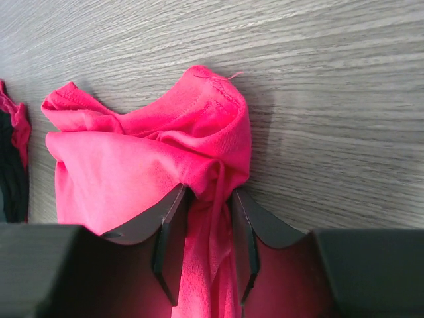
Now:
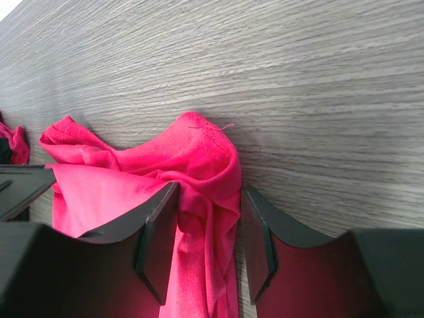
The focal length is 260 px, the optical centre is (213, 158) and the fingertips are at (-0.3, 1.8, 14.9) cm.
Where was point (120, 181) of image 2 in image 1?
[118, 143]
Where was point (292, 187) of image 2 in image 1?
[312, 151]
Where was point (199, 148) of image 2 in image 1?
[206, 105]
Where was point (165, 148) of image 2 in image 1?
[170, 107]
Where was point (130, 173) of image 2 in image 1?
[131, 136]
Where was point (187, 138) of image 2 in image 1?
[194, 95]
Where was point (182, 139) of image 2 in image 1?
[189, 97]
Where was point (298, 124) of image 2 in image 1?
[323, 80]
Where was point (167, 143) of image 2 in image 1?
[173, 102]
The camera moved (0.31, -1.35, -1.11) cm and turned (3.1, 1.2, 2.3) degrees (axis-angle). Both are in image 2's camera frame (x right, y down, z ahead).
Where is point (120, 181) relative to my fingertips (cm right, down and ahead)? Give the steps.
In image 1: (118, 143)
Lens distortion: small
With the camera's turn undone = (118, 143) rotated by (-3.1, -1.2, -2.3) degrees = (112, 161)
Parallax in y = 161 − 181 = -20 px
Pixels from centre = 161 − 158 = 3 px
Depth = (focal length × move down − pixels from centre × move ahead) / parallax = (260 × (-1.35) − 3 × (-1.11)) / (-20) = (-351 − (-3.33)) / (-20) = -347.67 / (-20) = 17.4 cm
Right of the camera = (x − centre x) × depth / focal length = (120 − 213) × 17.4 / 260 = -6.2 cm
Down from the camera = (y − centre y) × depth / focal length = (181 − 158) × 17.4 / 260 = 1.5 cm
Offset = (right, down, depth) − fingertips = (-6.2, 1.5, 17.4) − (-0.3, 1.8, 14.9) = (-5.9, -0.3, 2.5) cm
Between the fingers? no
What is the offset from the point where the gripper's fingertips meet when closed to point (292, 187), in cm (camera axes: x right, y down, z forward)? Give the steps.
In image 1: (312, 151)
Lens distortion: small
With the camera's turn undone = (312, 151) rotated by (-3.1, -1.2, -2.3) degrees = (306, 161)
Parallax in y = 161 − 187 = -26 px
Pixels from centre = 161 − 158 = 3 px
Depth = (focal length × move down − pixels from centre × move ahead) / parallax = (260 × (-1.35) − 3 × (-1.11)) / (-26) = (-351 − (-3.33)) / (-26) = -347.67 / (-26) = 13.4 cm
Right of the camera = (x − centre x) × depth / focal length = (292 − 213) × 13.4 / 260 = 4.1 cm
Down from the camera = (y − centre y) × depth / focal length = (187 − 158) × 13.4 / 260 = 1.5 cm
Offset = (right, down, depth) − fingertips = (4.1, 1.5, 13.4) − (-0.3, 1.8, 14.9) = (4.4, -0.3, -1.5) cm
Between the fingers? maybe
